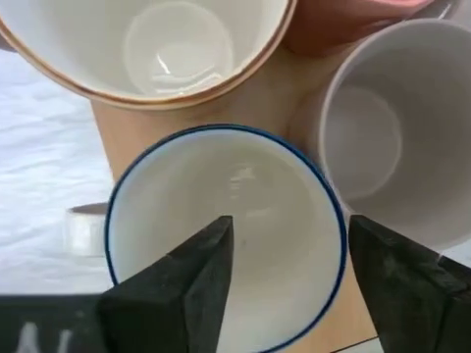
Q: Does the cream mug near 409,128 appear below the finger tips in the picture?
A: No.
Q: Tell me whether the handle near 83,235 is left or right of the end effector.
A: Left.
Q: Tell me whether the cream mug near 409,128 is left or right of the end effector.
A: Right.
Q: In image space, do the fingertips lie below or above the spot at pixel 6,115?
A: Below.
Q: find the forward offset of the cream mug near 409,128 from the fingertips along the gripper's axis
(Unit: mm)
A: Roughly 131 millimetres.
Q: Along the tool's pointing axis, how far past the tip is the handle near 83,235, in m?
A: Roughly 0.125 metres.
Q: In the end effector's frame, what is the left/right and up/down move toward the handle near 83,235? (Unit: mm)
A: 155 millimetres to the left, 73 millimetres down.
